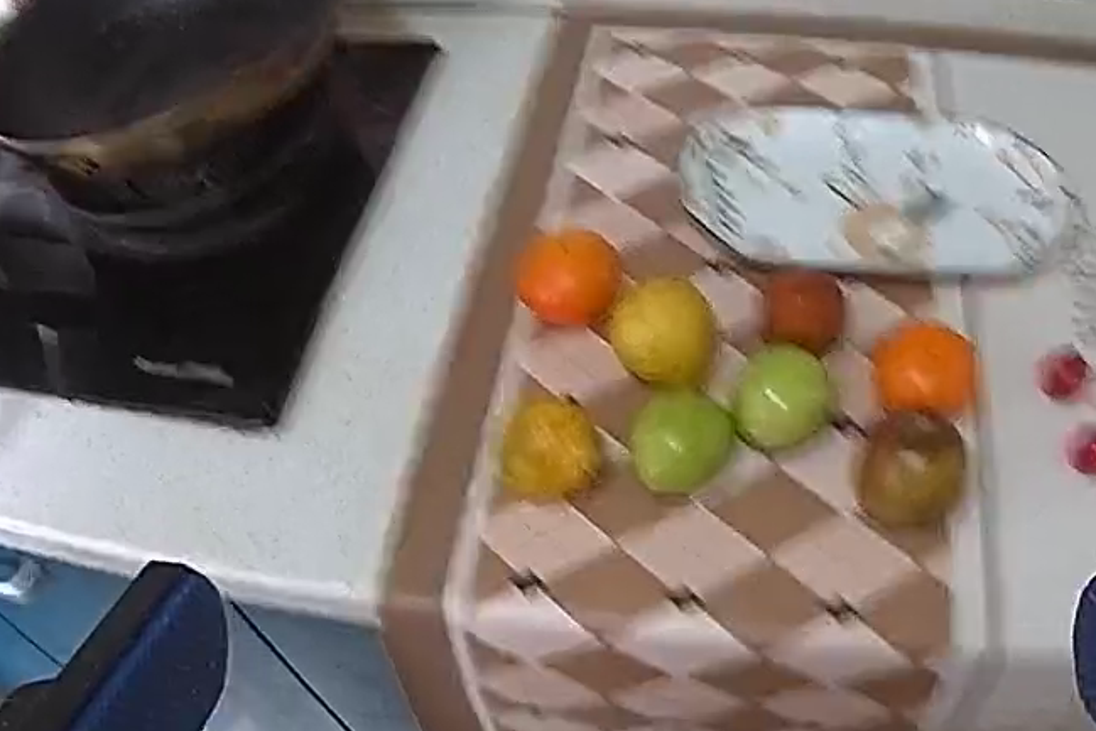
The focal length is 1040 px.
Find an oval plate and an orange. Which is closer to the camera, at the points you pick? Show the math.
Oval plate: at (811, 189), depth ≈ 73.1 cm
Orange: at (568, 272), depth ≈ 62.9 cm
Comparison: 62.9 < 73.1
Closer: orange
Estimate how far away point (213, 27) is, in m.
0.760
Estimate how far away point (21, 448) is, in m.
0.593
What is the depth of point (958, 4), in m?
0.859
